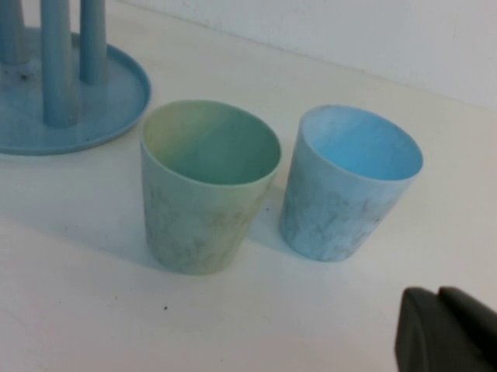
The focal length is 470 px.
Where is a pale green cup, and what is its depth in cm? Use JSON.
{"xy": [207, 186], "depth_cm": 22.7}
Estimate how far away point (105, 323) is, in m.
0.259
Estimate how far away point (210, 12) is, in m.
0.549
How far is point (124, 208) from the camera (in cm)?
32.2
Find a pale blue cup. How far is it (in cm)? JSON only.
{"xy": [349, 182], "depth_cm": 26.2}
